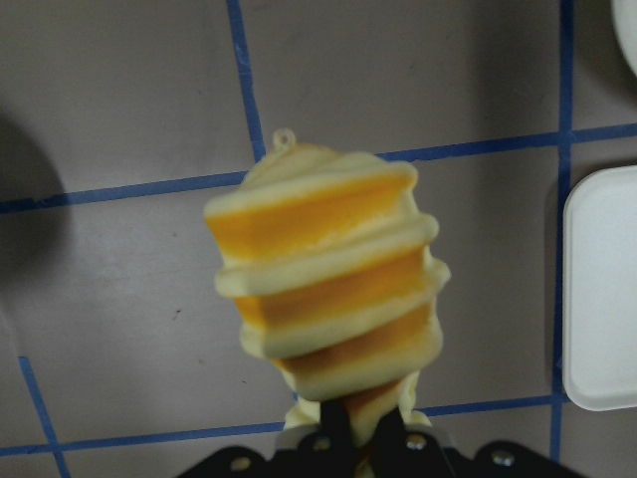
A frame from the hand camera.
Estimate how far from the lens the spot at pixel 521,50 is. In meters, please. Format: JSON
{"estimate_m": 0.342}

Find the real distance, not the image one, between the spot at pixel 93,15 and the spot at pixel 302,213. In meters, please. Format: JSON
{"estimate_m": 0.317}

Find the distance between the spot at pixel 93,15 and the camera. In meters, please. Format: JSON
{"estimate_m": 0.338}

